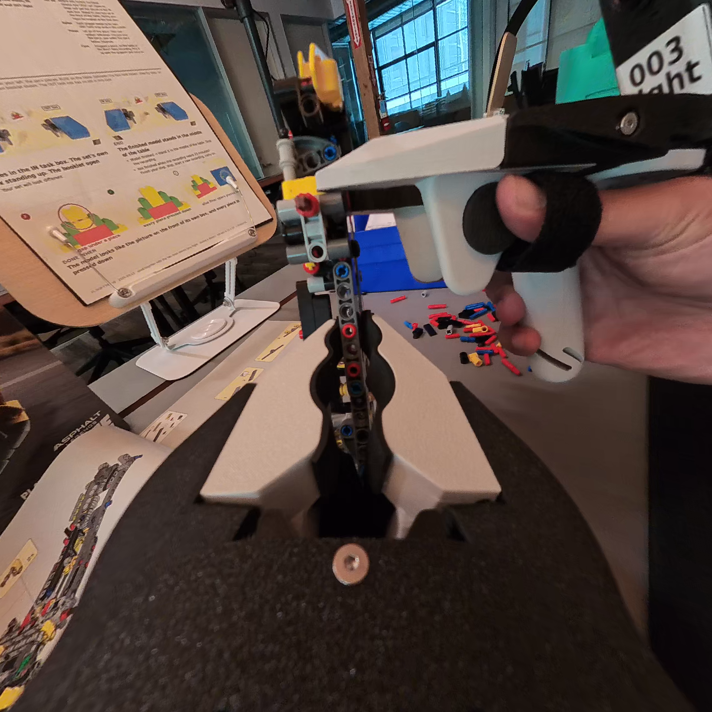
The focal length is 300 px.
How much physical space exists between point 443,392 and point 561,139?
9.2 cm

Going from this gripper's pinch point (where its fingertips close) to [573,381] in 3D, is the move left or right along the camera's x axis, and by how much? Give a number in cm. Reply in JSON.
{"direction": "right", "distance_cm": 18.5}

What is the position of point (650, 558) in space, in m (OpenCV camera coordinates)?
(0.150, 0.103, 0.153)

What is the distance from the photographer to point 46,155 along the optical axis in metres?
0.329

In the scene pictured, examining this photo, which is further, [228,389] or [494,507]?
[228,389]

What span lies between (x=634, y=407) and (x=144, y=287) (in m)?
0.491

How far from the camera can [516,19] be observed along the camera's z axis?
3.533 feet

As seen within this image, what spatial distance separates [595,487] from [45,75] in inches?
26.01

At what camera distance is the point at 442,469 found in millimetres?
69

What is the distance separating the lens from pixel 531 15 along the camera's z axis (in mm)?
4761

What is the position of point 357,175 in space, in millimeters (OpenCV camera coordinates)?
(0, -63, 105)

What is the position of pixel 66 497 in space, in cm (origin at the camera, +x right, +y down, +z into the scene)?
(-24.4, 11.9, 25.2)

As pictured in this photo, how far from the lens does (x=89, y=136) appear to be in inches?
14.01

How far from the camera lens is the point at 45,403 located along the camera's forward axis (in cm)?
29.3

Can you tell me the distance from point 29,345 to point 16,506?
14.8cm

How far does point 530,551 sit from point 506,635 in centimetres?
1.7

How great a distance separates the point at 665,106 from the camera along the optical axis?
9.4cm

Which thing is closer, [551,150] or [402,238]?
[551,150]

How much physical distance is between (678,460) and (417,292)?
0.343 m

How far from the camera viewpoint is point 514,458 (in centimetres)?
7.2

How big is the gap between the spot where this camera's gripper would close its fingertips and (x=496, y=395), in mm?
173

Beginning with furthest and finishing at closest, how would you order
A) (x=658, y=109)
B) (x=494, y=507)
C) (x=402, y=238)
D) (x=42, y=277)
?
(x=42, y=277), (x=402, y=238), (x=658, y=109), (x=494, y=507)

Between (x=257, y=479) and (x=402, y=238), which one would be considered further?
(x=402, y=238)

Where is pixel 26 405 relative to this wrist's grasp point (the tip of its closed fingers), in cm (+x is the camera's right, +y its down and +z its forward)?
(-31.0, 6.1, 12.9)

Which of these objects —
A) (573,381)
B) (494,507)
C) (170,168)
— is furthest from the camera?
(170,168)

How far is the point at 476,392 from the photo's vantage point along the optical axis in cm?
27.1

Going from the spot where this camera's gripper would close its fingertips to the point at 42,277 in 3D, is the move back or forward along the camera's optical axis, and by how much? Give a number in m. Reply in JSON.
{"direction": "forward", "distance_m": 0.162}
